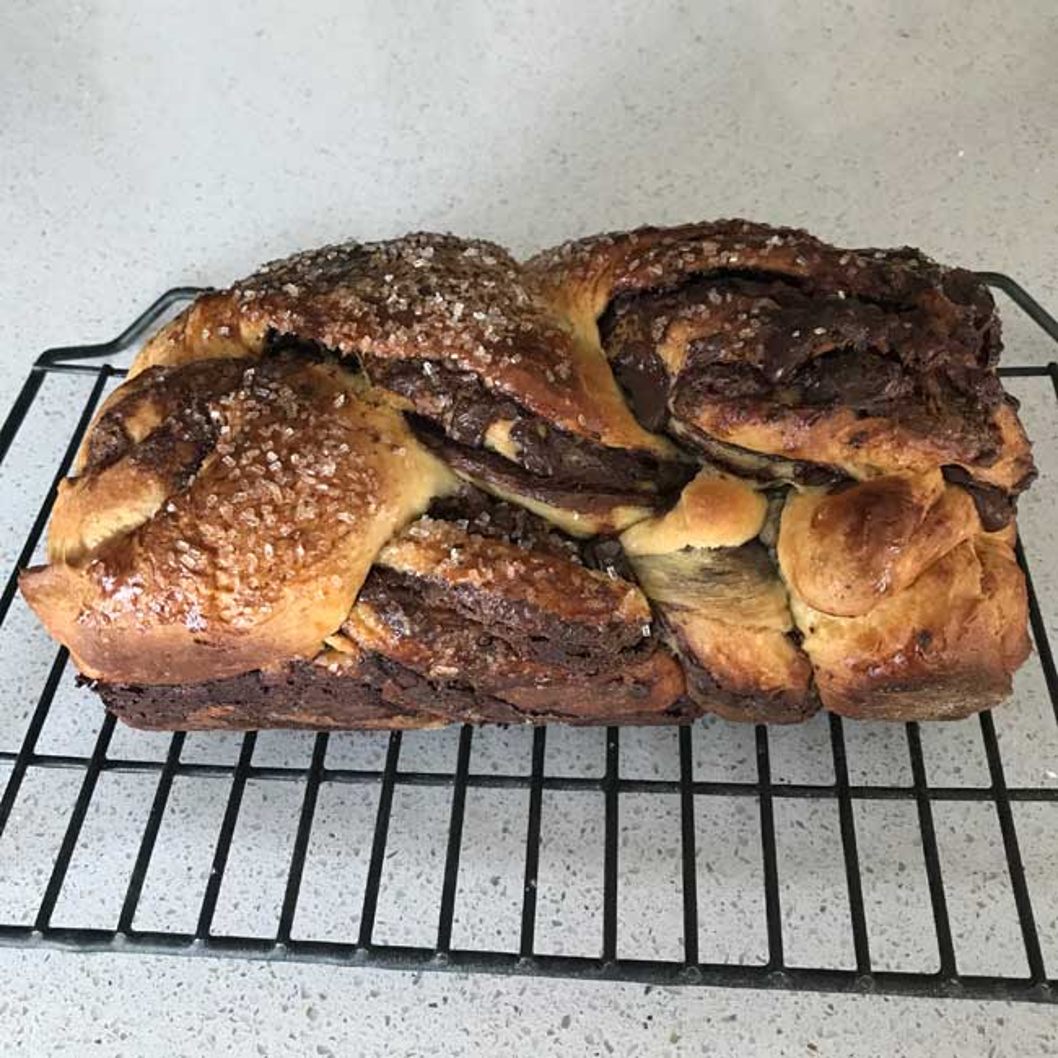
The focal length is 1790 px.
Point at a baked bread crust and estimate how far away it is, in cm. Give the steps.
Pixel: (550, 490)
Opposite edges: (54, 523), (1031, 466)
Apparent size = sqrt((1031 - 54)^2 + (523 - 466)^2) = 979 px
Actual size ≈ 24.0 cm
Distance from the camera = focal length * actual size / apparent size = 1790 * 24.0 / 979 = 43.9 cm
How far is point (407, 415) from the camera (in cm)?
44.8
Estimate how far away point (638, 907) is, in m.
0.468
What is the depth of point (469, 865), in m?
0.480
